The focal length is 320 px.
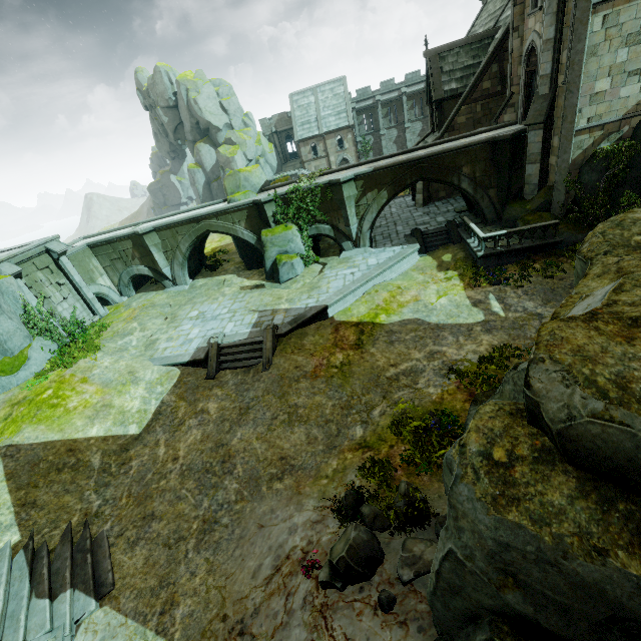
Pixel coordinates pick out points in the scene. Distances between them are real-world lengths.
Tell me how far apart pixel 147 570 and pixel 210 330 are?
441 inches

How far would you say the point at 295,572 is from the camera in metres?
7.47

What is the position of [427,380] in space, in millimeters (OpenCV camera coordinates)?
(4262, 2381, 12805)

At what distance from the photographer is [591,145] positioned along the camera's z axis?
15.5 metres

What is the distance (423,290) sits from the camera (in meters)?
17.8

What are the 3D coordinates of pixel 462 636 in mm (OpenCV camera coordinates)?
(1517, 3381, 3430)

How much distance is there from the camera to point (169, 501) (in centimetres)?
1078

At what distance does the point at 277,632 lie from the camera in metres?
6.41

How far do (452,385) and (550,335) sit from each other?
9866mm

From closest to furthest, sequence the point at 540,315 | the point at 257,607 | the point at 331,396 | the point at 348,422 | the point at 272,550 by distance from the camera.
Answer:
the point at 257,607 < the point at 272,550 < the point at 348,422 < the point at 331,396 < the point at 540,315

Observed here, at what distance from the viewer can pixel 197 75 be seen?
152 ft

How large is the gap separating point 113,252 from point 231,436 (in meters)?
19.6

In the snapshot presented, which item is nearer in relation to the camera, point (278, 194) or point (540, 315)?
point (540, 315)

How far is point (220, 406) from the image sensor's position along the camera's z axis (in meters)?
13.8

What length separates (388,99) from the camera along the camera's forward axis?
155 ft

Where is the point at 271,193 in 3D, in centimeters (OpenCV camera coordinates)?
(-314, -818, 2069)

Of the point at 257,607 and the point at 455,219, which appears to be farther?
the point at 455,219

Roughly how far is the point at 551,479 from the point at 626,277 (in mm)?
2211

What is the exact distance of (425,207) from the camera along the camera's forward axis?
26.5 metres

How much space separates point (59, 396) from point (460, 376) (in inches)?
678

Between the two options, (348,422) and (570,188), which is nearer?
(348,422)

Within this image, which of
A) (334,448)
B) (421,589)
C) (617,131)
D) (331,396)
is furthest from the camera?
(617,131)

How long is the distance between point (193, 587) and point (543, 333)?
10.2 metres
